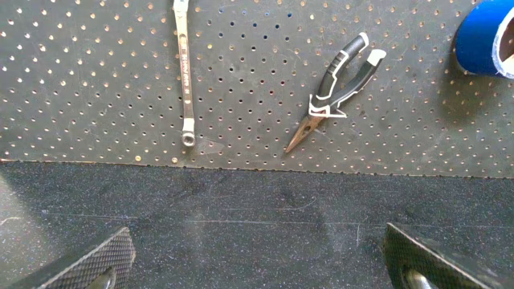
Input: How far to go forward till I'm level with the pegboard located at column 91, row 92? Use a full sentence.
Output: Only counting the approach direction, the pegboard is forward of the fingertip plane by 25.0 cm.
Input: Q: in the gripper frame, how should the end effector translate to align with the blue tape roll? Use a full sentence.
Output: The alignment correction needed for the blue tape roll in the gripper's frame is 24.3 cm right and 6.3 cm up.
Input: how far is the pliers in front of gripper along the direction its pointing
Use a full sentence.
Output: Only counting the approach direction, the pliers are forward of the fingertip plane by 25.1 cm.
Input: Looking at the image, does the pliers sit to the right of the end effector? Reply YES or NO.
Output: YES
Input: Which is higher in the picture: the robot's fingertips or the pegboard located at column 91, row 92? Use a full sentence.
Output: In the picture, the pegboard located at column 91, row 92 appears higher than the robot's fingertips.
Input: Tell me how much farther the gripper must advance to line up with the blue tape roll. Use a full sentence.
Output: The fingertips would draw even with the blue tape roll after a forward move of 24.3 cm.
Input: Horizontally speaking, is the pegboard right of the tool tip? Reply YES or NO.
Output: NO
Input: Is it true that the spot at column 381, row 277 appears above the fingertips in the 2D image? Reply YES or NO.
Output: NO.
